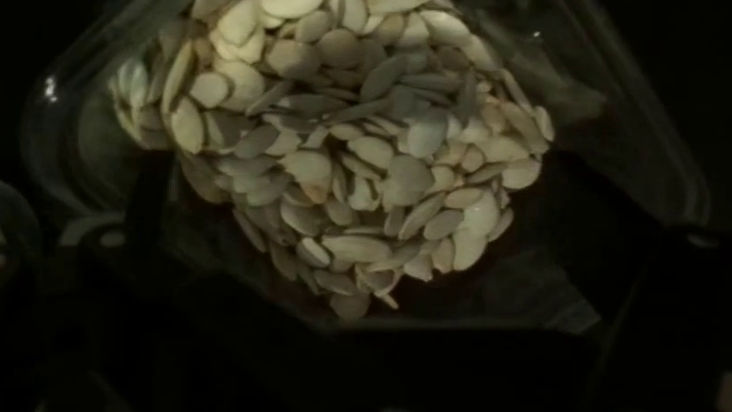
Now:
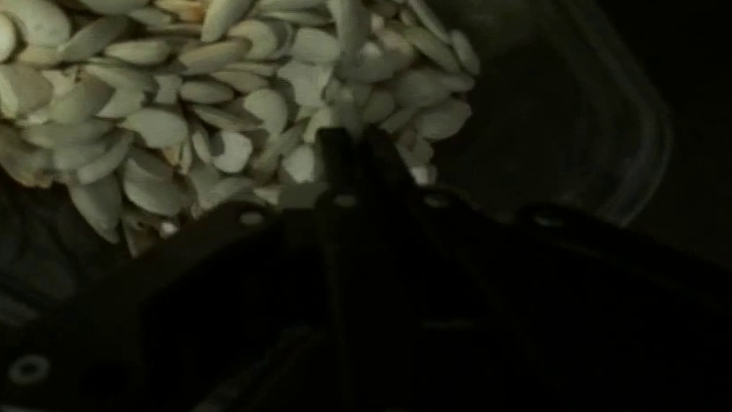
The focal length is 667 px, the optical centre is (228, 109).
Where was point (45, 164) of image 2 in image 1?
[225, 187]
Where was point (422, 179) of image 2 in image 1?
[502, 221]
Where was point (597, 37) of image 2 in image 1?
[659, 125]
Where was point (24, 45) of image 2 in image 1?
[229, 97]
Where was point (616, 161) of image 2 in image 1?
[663, 217]
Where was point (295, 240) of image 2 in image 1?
on the gripper
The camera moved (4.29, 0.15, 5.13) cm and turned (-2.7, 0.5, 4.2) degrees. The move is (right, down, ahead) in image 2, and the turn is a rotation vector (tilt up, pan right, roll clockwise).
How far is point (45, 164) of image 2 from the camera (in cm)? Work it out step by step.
Same point in image 1: (225, 187)
Lens distortion: small
Corrected for the turn = (225, 187) rotated by (2.7, -0.5, -4.2) degrees = (224, 156)
Parallax in x = 224 - 45 = 179 px
Pixels from centre = 224 - 228 = -4 px
Depth = (focal length × move right - pixels from centre × move ahead) / parallax = (667 × 4.29 - (-4) × 5.13) / 179 = (2861.43 - (-20.52)) / 179 = 2881.95 / 179 = 16.1 cm
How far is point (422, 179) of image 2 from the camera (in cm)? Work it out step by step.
Same point in image 1: (502, 221)
Lens distortion: small
Corrected for the turn = (502, 221) rotated by (2.7, -0.5, -4.2) degrees = (500, 169)
Parallax in x = 500 - 422 = 78 px
Pixels from centre = 500 - 228 = 272 px
Depth = (focal length × move right - pixels from centre × move ahead) / parallax = (667 × 4.29 - 272 × 5.13) / 78 = (2861.43 - 1395.36) / 78 = 1466.07 / 78 = 18.8 cm
